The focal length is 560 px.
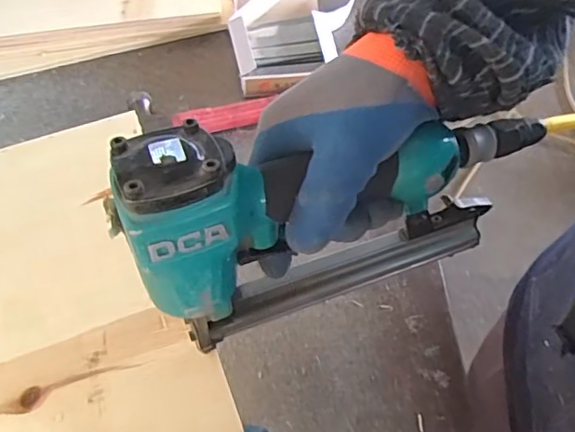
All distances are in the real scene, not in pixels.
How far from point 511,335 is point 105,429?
507 millimetres

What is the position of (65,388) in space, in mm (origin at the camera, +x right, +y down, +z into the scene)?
(-148, 115, 372)

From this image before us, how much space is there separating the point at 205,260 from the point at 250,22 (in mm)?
555

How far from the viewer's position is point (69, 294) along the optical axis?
0.412 metres

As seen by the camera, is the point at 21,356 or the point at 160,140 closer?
the point at 160,140

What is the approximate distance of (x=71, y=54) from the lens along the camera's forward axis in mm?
749

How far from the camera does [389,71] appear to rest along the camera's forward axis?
0.937 feet

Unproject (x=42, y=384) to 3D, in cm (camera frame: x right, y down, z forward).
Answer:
(-16.4, 11.3, 37.5)

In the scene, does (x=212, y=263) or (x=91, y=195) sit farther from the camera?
(x=91, y=195)

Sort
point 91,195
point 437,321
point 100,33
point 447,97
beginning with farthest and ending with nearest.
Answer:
1. point 100,33
2. point 437,321
3. point 91,195
4. point 447,97

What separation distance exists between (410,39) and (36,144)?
360 millimetres

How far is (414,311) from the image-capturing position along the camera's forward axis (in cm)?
54.0

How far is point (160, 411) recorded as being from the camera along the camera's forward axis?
0.360 meters

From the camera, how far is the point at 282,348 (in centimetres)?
51.6

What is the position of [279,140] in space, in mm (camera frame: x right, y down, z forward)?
(-4, -42, 307)

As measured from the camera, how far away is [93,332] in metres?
0.394

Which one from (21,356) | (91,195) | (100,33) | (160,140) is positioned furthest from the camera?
(100,33)

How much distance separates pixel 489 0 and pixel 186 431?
312mm

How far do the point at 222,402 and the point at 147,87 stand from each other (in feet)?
1.529

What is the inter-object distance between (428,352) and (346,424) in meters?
0.105

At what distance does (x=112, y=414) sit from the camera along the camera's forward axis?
36.1cm

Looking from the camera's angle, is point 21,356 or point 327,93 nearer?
point 327,93

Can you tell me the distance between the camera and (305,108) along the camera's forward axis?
0.297 meters
